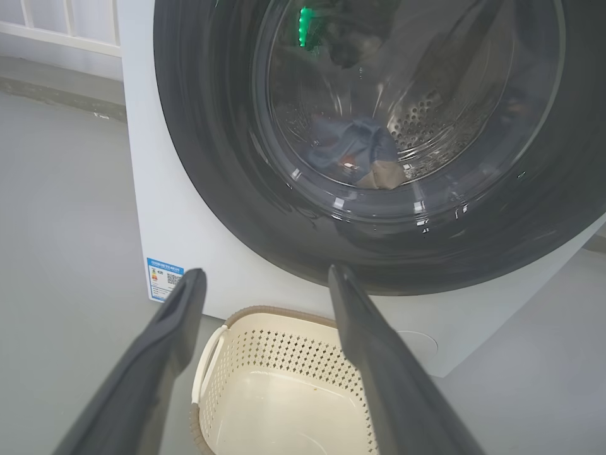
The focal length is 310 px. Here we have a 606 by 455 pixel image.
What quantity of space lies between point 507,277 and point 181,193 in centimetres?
43.4

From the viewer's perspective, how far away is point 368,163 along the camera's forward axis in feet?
1.425

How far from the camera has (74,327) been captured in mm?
483

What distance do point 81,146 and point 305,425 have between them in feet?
3.056

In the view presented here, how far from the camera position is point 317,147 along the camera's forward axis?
0.414 m

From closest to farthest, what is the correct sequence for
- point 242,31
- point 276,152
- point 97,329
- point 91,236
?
point 242,31
point 276,152
point 97,329
point 91,236

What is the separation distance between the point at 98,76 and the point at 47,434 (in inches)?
45.69

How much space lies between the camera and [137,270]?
596mm

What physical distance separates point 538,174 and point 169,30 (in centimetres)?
36.8

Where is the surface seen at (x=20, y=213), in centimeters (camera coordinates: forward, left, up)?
(62.5, 63.8, 3.1)

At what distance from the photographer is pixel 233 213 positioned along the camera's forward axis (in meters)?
0.360

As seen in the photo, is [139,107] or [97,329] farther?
[97,329]

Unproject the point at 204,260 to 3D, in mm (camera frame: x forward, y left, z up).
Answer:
(460, 151, -50)

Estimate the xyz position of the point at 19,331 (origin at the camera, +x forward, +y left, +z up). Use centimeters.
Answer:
(45.3, 46.3, -17.1)

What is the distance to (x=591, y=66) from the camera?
24.7 cm

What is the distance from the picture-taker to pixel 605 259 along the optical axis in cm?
110.2

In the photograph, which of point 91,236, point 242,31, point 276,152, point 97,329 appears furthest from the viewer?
point 91,236

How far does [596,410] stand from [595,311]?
35.6cm

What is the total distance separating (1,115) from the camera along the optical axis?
2.833 feet

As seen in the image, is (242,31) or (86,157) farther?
(86,157)

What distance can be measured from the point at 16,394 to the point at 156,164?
38.7 centimetres

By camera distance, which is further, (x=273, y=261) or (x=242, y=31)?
(x=273, y=261)

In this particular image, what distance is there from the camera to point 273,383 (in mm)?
509
